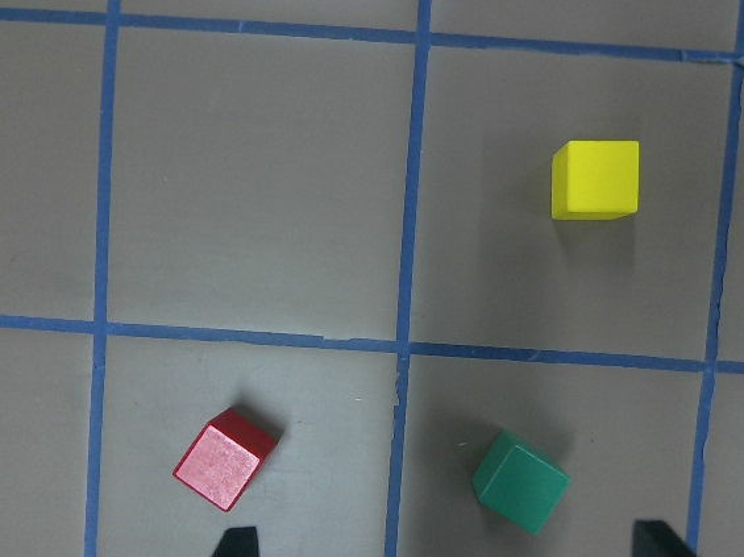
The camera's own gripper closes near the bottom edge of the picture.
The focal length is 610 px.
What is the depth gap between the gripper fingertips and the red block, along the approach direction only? roughly 26.6 cm
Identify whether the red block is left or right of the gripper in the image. left
